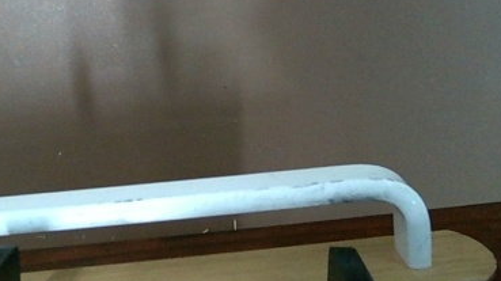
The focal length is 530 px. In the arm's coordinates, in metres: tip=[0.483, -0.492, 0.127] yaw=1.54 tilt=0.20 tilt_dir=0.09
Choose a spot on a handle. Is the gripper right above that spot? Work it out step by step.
Handle: at (152, 207)
Where the gripper would land: (183, 107)
Offset right in the picture ≈ -0.006 m
Offset up in the picture ≈ 0.023 m, after correcting for the viewing angle (in raw pixels, the point is below the landing spot)
Picture right, in the arm's axes = (cos(yaw), sin(yaw)) = (cos(1.54), sin(1.54)) = (0.031, 1.000)
Picture up, in the arm's axes = (-sin(yaw), cos(yaw)) = (-1.000, 0.031)
Move = offset right × picture right + offset up × picture up = -0.006 × (0.031, 1.000) + 0.023 × (-1.000, 0.031) = (-0.023, -0.005) m
Target = tip + move = (0.483, -0.492) + (-0.023, -0.005) = (0.460, -0.497) m
Length of the move = √((-0.023)² + (-0.005)²) = 0.024 m
Lined up (within 0.02 m)? 0.024 ≥ 0.02, so no
